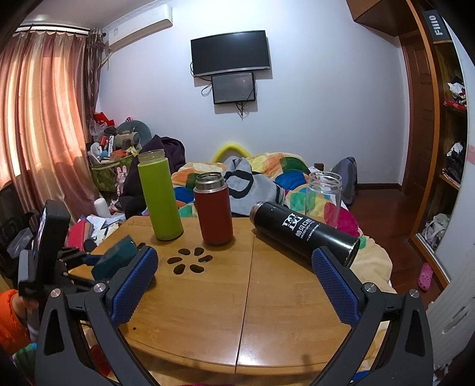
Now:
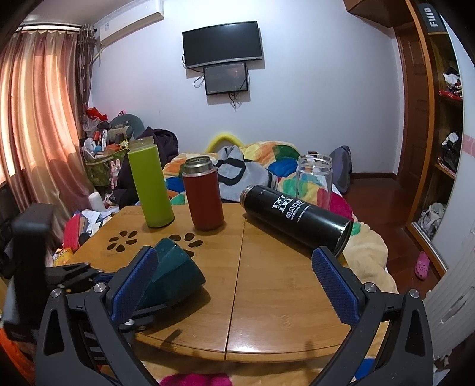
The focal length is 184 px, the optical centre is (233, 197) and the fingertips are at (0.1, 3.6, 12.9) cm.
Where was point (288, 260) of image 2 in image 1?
[297, 277]
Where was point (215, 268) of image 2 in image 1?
[225, 284]
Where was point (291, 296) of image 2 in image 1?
[300, 312]
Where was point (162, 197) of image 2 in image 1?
[171, 210]
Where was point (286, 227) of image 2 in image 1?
[296, 245]
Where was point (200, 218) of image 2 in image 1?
[210, 234]
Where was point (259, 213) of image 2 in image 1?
[268, 230]
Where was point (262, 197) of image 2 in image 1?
[272, 214]
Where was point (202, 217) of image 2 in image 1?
[212, 232]
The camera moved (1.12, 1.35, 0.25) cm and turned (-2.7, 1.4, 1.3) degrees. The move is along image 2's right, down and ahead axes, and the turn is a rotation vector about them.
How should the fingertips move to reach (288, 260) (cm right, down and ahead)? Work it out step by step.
In image 1: (297, 277)
Lens distortion: too large to triangulate
Depth by eye ≈ 24.7 cm
Right of the camera ≈ 7.9 cm
Down from the camera ≈ 9.2 cm
Offset = (right, down, depth) − fingertips = (7.9, 9.2, 24.7) − (0.1, 3.6, 12.9) = (7.8, 5.6, 11.8) cm
Between the fingers? no
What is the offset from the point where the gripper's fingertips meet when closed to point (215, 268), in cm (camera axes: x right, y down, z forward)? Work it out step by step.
In image 1: (225, 284)
Lens distortion: small
Corrected for the turn = (225, 284) rotated by (2.7, -1.4, -1.3) degrees = (223, 274)
Shift in x = 223 − 215 = 8 px, too small to triangulate
Depth by eye ≈ 24.7 cm
Right of the camera ≈ -2.5 cm
Down from the camera ≈ 10.2 cm
Offset = (right, down, depth) − fingertips = (-2.5, 10.2, 24.7) − (0.1, 3.6, 12.9) = (-2.6, 6.6, 11.8) cm
Between the fingers? no
